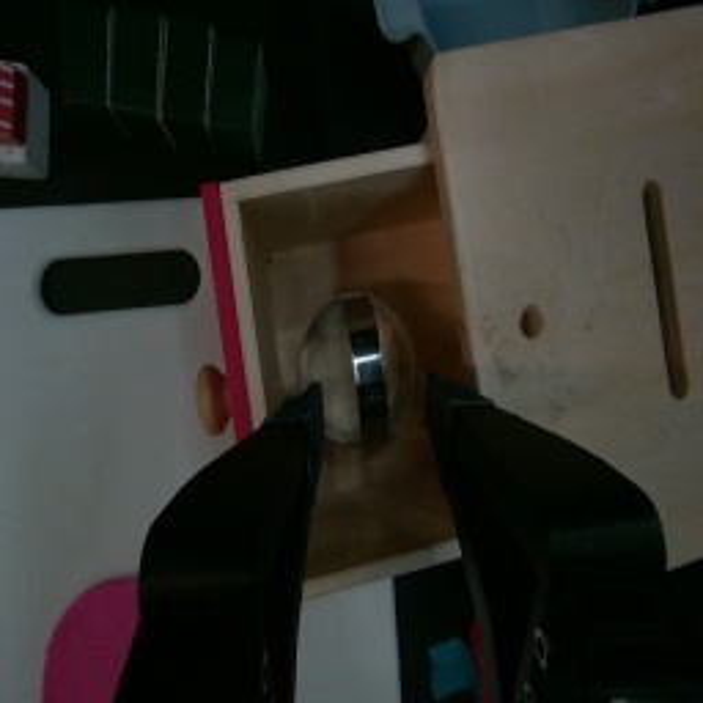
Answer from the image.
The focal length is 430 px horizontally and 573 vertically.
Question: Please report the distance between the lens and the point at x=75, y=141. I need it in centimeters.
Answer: Approximately 23.8 cm.

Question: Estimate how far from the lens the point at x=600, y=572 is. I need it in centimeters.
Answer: Approximately 7.0 cm.

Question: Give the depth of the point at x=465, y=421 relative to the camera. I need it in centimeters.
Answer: Approximately 10.6 cm.

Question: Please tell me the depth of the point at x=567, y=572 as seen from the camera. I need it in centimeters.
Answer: Approximately 7.0 cm.

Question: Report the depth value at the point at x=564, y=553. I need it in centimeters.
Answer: Approximately 7.0 cm.

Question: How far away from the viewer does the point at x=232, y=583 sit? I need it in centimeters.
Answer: Approximately 7.0 cm.

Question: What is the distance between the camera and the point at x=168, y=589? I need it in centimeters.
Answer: Approximately 7.0 cm.

